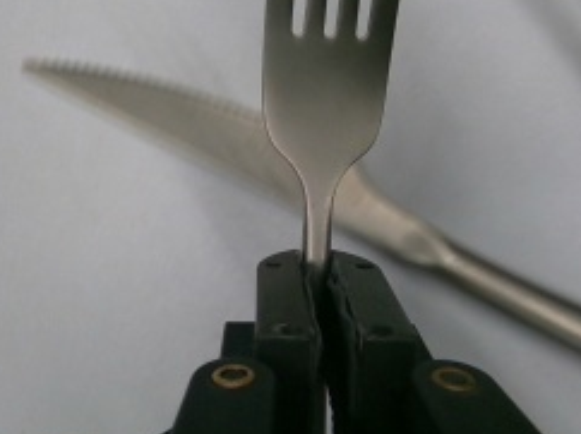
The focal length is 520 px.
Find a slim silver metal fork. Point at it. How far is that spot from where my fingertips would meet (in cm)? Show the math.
Where the fingertips would meet: at (302, 284), depth ≈ 11.2 cm
Slim silver metal fork: at (330, 99), depth ≈ 9.4 cm
Forward = object depth - fingertip depth = 9.4 - 11.2 = -1.8 cm
Right of the fingertips ≈ 0.4 cm
Down from the fingertips ≈ -3.4 cm
Straight-line distance = sqrt(forward^2 + right^2 + down^2) = sqrt((-1.8)^2 + 0.4^2 + (-3.4)^2) = 3.9 cm
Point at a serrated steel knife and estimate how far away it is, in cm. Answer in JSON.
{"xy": [375, 207], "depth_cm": 14.0}
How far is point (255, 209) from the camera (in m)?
0.142
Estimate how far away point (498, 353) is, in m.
0.136
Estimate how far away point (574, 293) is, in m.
0.138
